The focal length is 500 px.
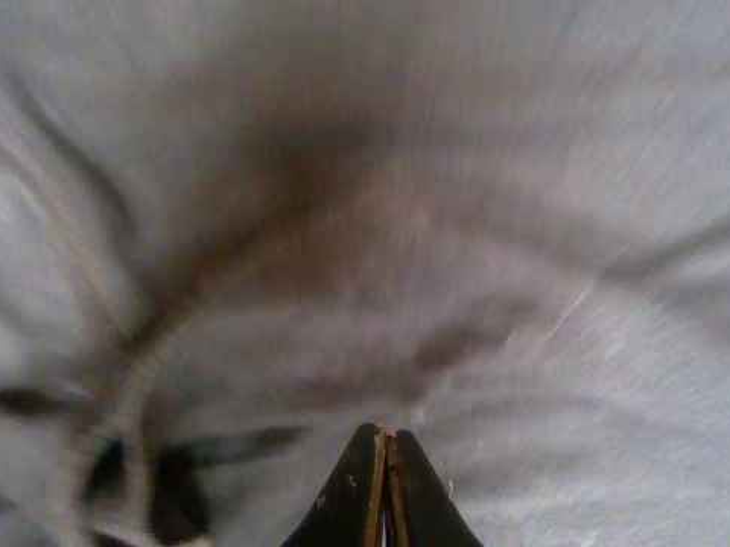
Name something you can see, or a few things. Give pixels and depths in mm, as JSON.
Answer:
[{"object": "cloth", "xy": [510, 228], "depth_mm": 127}]

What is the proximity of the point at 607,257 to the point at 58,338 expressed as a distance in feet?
0.498

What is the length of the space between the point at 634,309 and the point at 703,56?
2.56 inches

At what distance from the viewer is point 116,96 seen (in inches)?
4.84

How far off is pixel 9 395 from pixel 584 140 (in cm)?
17.4

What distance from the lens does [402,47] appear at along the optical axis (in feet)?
0.385

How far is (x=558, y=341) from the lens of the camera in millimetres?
135

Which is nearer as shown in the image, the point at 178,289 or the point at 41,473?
the point at 178,289

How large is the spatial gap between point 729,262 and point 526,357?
60 mm

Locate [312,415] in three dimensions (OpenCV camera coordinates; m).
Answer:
(-0.015, 0.041, 0.145)

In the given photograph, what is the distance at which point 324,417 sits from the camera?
0.145m

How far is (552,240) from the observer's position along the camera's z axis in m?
0.128

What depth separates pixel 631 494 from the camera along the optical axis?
0.147m

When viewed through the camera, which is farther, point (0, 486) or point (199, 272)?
point (0, 486)

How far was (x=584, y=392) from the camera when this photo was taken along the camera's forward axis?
13.9cm

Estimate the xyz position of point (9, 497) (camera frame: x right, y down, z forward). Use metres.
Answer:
(-0.111, 0.070, 0.159)

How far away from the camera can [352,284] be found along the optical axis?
0.132 meters
